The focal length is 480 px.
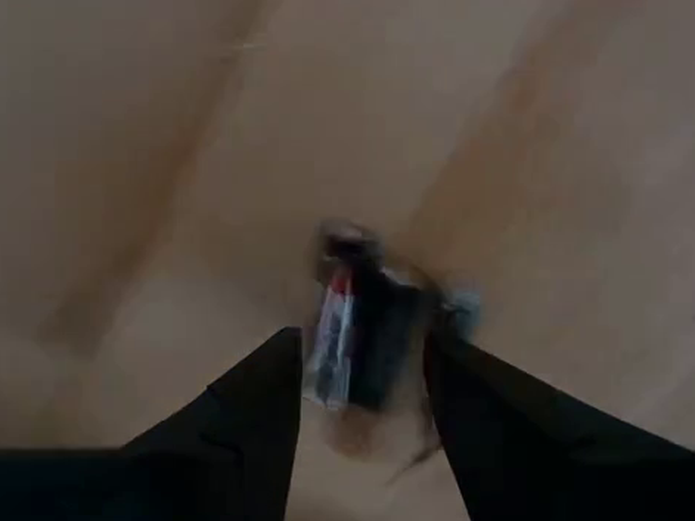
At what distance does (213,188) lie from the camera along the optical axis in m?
0.099

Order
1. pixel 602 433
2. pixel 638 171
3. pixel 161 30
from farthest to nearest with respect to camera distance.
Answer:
pixel 638 171
pixel 161 30
pixel 602 433

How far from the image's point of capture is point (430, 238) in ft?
0.362

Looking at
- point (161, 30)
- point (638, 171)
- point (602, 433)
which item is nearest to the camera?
point (602, 433)

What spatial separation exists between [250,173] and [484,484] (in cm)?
7.2

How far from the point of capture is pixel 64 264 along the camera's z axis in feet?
0.334

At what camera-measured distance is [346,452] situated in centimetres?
13.5

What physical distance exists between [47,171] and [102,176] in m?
0.011

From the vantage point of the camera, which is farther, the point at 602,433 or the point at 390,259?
the point at 390,259

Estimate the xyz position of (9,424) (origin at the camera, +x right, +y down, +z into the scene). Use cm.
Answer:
(-8.8, 4.3, 11.8)

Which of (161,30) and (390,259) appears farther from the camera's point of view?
(390,259)

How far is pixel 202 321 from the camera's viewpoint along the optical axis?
0.369 feet

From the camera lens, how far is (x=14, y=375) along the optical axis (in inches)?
4.41

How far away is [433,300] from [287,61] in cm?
6.3

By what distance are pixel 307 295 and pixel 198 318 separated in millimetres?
27

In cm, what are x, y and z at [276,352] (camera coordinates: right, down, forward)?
(-1.4, 1.7, 9.0)

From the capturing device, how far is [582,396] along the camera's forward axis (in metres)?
0.137

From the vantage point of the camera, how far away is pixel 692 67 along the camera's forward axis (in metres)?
0.102

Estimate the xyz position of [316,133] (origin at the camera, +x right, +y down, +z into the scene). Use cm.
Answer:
(-0.6, -2.6, 9.7)

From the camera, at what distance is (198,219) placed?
10.1 cm

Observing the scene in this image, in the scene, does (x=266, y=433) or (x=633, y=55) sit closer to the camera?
(x=266, y=433)

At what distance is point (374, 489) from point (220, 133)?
0.112m

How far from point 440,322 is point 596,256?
4.1cm
